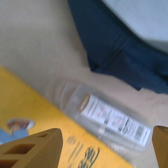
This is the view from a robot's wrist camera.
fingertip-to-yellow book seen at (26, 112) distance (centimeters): 9
